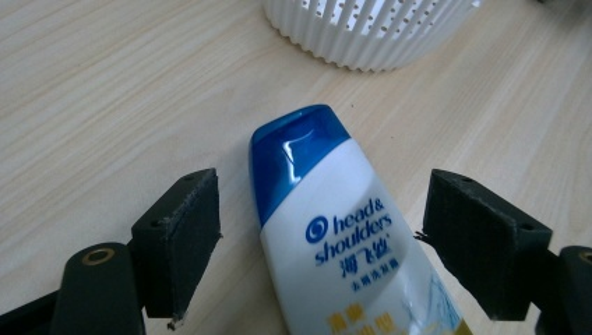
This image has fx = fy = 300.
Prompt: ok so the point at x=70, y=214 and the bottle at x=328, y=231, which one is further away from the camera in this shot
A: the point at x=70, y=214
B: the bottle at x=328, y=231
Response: A

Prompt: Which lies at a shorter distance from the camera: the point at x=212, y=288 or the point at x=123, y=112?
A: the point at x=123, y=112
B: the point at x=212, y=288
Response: B

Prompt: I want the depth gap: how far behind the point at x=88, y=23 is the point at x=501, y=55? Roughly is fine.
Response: 0.04 m.

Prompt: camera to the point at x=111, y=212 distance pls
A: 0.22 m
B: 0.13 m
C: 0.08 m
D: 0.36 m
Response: B

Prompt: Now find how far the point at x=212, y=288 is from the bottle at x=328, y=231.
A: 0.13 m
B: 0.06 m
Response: B

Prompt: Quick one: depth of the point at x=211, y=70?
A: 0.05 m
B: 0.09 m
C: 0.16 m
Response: C

